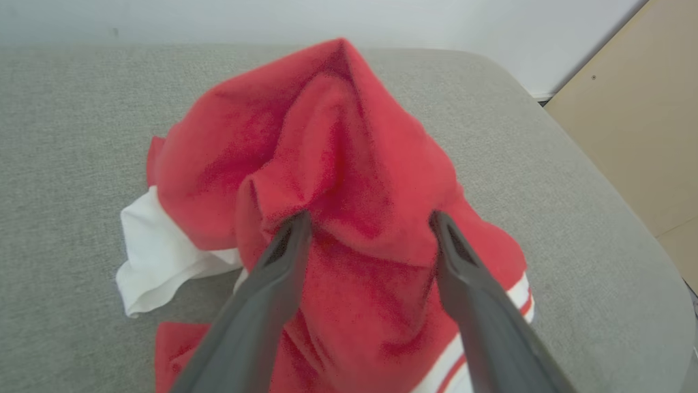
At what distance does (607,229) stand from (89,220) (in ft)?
1.63

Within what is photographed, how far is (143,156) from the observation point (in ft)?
0.67

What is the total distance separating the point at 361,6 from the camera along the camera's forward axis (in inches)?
21.91

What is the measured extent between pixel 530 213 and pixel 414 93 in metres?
0.19

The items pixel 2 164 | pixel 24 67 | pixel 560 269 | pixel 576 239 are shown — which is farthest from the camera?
pixel 576 239

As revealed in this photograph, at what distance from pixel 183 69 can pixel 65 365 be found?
0.22 metres

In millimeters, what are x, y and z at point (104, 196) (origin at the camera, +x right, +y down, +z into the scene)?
(-133, 0, 179)

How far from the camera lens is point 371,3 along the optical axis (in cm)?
55.9

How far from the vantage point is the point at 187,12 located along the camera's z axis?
434 millimetres

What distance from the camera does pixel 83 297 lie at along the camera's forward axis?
147 millimetres

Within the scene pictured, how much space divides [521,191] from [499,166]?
0.04 meters

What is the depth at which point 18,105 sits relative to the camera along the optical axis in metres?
0.20

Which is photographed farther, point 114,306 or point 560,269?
point 560,269

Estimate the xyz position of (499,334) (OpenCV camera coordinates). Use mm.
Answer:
(32, 29, 67)

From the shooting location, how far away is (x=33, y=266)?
0.15 m

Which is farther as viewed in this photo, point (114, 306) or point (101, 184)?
point (101, 184)

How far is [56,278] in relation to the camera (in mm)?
148
